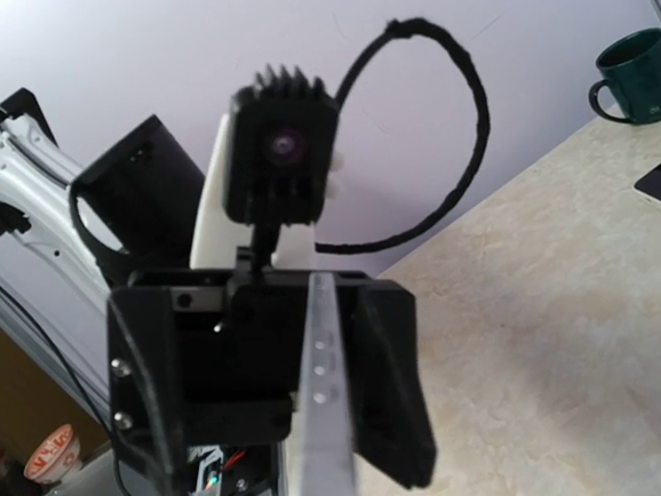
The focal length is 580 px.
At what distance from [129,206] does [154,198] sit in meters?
0.013

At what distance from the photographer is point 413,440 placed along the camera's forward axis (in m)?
0.170

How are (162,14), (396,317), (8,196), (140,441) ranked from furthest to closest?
(162,14)
(8,196)
(396,317)
(140,441)

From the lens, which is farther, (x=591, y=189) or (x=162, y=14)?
(x=162, y=14)

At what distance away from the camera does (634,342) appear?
1.344 feet

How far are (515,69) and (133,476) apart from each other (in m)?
0.760

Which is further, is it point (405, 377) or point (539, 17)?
point (539, 17)

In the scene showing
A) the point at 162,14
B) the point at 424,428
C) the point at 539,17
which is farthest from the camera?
the point at 539,17

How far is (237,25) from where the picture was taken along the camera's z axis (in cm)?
69.6

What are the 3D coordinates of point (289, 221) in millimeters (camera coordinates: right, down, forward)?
(-15, -10, 211)

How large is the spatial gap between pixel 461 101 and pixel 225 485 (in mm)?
555

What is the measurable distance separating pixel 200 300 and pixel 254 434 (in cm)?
5.8

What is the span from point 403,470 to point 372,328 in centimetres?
5.2

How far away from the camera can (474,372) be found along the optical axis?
50.3 cm

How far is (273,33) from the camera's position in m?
0.704

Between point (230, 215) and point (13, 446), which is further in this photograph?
point (13, 446)

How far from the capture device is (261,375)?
227 millimetres

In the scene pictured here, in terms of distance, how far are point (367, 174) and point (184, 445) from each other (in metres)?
0.650

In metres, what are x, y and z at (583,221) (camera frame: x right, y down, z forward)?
(0.262, -0.028, 0.577)

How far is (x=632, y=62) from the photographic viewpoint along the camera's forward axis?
1.934 ft

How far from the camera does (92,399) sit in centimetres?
83.9

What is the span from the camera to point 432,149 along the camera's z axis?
2.531ft

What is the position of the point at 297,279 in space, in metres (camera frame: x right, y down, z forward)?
(-0.013, 0.012, 0.228)
